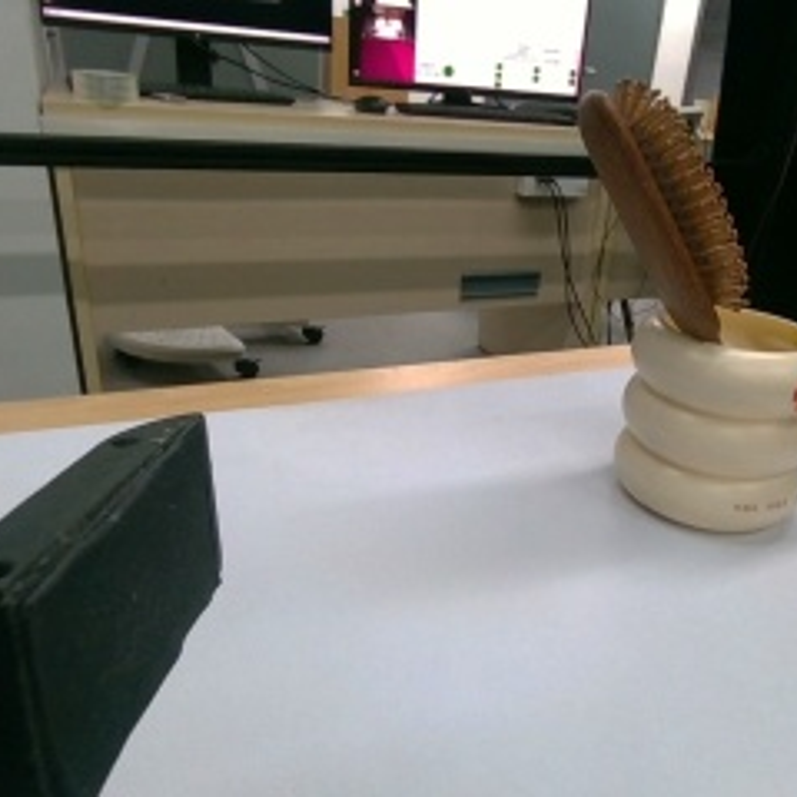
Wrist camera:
(1) what length is the wooden hairbrush
Reply in plain English.
Solution: The overall length of the wooden hairbrush works out to 0.109 metres.
(2) How wide is the wooden hairbrush where the fingers would close on it? Reply in plain English.
Solution: In reality, the wooden hairbrush is 0.041 metres wide.
(3) Which is further off, the monitor at column 476, row 51 or the wooden hairbrush? Reply in plain English.
Solution: Seen from the camera, of the monitor at column 476, row 51 and the wooden hairbrush the further one is the monitor.
